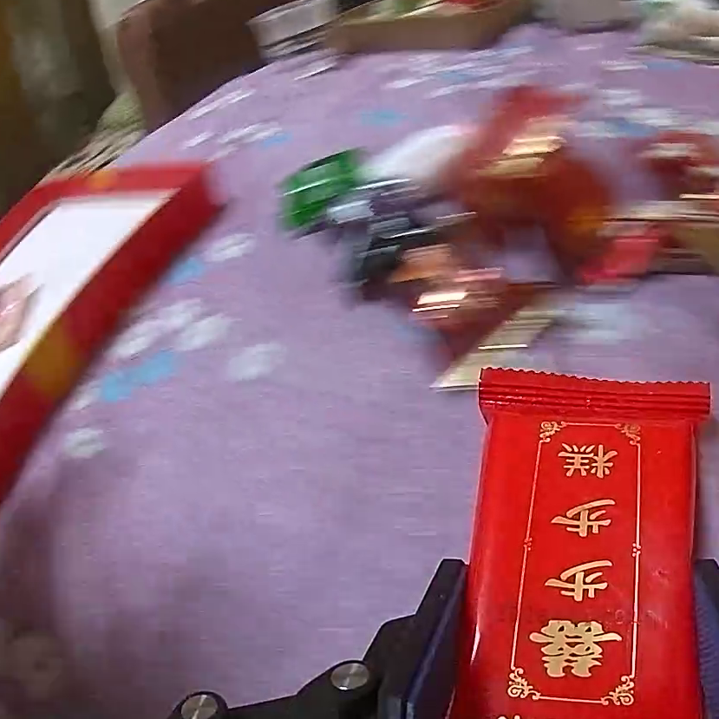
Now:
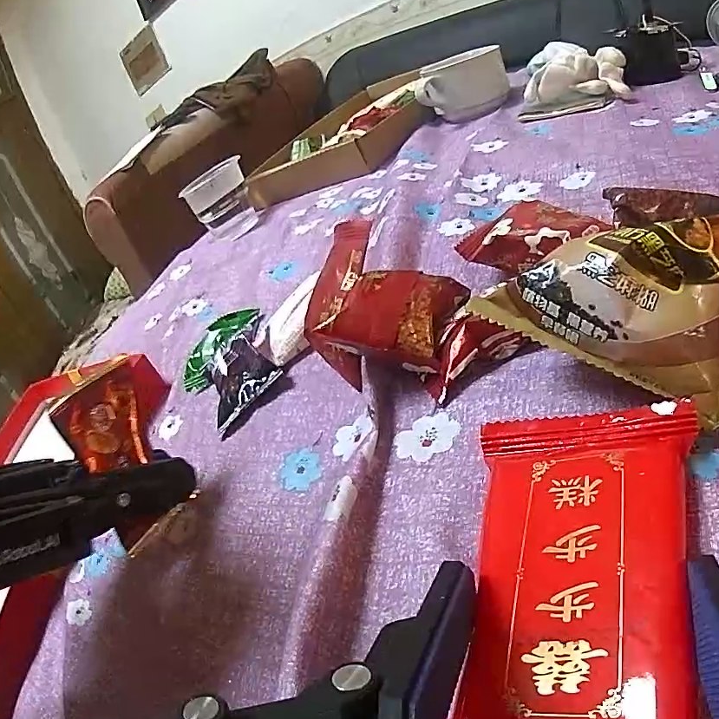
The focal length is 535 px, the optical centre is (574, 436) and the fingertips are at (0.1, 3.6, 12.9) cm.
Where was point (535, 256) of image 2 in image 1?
[702, 188]
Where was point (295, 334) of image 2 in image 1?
[427, 180]
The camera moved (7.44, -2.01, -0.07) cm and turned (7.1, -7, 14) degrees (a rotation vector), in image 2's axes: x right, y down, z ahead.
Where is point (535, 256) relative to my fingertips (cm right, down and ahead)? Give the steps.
Match in image 1: (702, 188)
Lens distortion: large, but it mostly cancels out here
Corrected for the turn = (702, 188) rotated by (-7.1, 7, -14) degrees = (709, 228)
Disparity in x = 709 - 535 = 174 px
Pixels from centre = 709 - 574 = 135 px
Depth = (focal length × move right - pixels from centre × move ahead) / disparity = (535 × 7.44 - 135 × (-0.07)) / 174 = (3980.4 - (-9.45)) / 174 = 3989.85 / 174 = 22.9 cm
Right of the camera ≈ -1.7 cm
Down from the camera ≈ -8.1 cm
Offset = (right, down, depth) - fingertips = (-1.7, -8.1, 22.9) - (0.1, 3.6, 12.9) = (-1.8, -11.7, 10.0) cm
Between the fingers? no
